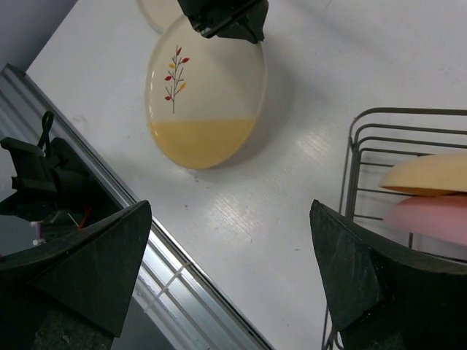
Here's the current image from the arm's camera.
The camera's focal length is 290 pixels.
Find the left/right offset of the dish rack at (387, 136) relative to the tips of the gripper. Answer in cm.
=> right 18.2
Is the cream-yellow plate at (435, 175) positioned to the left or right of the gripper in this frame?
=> right
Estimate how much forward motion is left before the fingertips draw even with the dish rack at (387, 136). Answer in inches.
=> 6.9
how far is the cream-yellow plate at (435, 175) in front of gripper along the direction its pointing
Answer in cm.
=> 3.7
